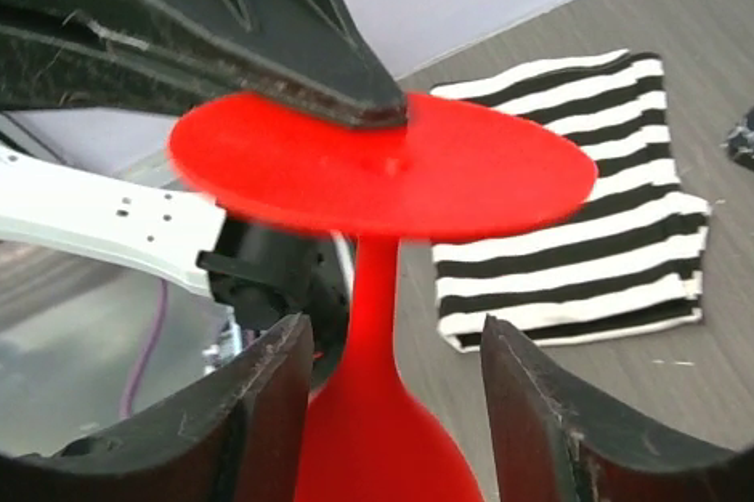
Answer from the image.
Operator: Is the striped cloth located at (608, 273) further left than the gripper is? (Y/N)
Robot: N
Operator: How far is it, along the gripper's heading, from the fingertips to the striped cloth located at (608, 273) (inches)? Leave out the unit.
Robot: 8.4
